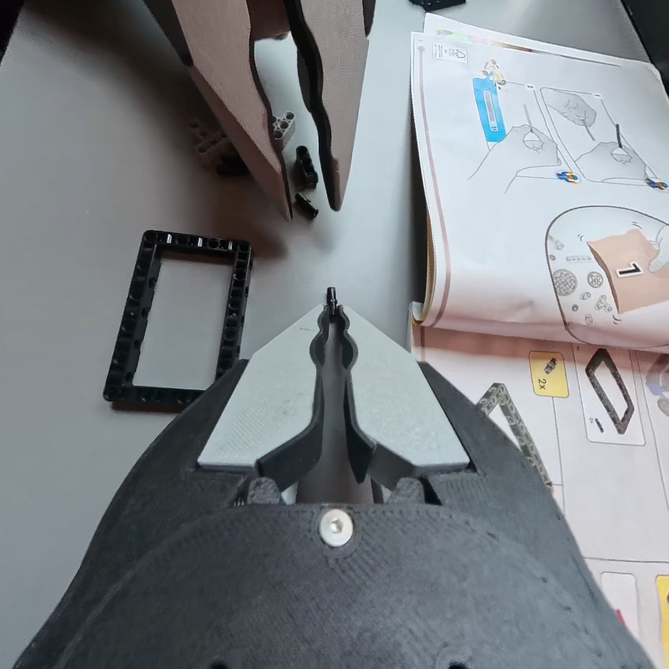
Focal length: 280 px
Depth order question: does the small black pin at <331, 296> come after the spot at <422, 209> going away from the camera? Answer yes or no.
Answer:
no
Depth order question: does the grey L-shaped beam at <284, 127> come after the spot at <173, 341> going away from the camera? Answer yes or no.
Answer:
yes
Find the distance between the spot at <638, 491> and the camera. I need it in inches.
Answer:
Depth: 5.6 in.
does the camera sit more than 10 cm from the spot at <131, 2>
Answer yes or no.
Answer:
yes
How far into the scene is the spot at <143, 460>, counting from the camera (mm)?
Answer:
Roughly 65 mm.
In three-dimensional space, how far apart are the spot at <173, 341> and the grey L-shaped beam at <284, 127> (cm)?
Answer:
approx 14.7 cm
